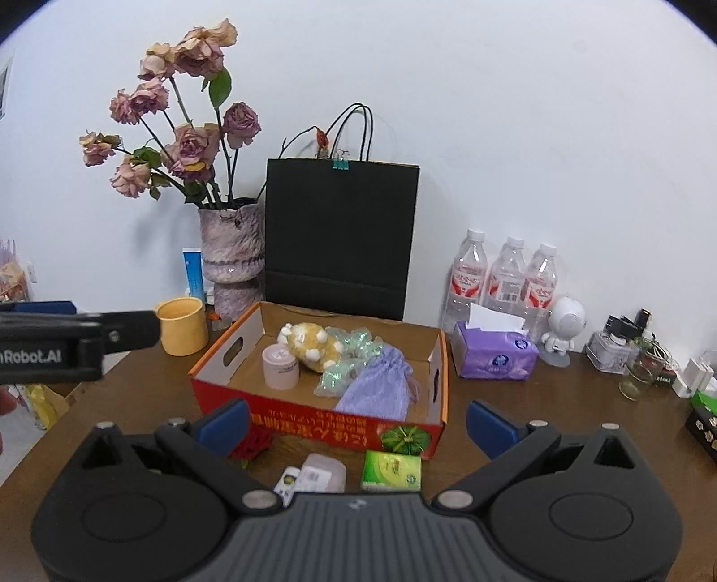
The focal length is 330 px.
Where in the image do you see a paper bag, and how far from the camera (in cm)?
[341,237], 52.7 cm

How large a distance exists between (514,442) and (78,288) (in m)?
1.37

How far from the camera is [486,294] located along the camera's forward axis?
596 millimetres

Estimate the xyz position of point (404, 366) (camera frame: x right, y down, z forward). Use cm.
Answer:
(7.1, 6.5, 49.7)

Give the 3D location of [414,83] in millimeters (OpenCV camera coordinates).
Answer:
(101, -432, 479)

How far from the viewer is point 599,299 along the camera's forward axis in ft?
1.92

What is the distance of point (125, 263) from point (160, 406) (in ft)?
2.03

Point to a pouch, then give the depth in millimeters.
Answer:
(377, 390), 463 millimeters

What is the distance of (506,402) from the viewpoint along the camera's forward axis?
49.5 centimetres

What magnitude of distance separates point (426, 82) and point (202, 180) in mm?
425

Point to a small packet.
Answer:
(392, 470)

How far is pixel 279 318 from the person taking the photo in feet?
1.95

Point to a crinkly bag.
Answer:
(345, 365)

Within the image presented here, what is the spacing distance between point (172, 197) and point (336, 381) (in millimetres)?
610

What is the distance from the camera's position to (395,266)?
52.8 centimetres

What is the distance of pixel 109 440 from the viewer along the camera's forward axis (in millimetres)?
67

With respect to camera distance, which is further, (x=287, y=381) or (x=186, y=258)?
(x=186, y=258)

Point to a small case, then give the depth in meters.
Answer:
(321,475), 0.294 meters

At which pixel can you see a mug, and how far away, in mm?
[183,326], 523 mm

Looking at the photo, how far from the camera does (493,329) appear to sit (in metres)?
0.55

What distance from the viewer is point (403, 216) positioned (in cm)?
48.8

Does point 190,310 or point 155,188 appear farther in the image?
point 190,310

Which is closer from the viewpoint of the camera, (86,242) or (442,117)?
(442,117)
